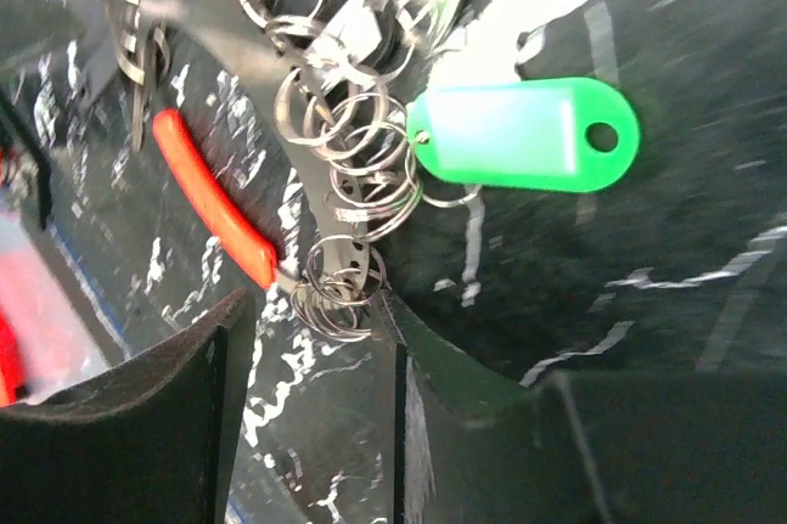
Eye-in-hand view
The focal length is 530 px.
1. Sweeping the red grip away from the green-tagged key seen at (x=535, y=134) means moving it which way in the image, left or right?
left
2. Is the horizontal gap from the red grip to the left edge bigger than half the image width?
no
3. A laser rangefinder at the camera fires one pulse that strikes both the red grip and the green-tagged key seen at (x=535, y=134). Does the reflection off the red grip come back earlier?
no
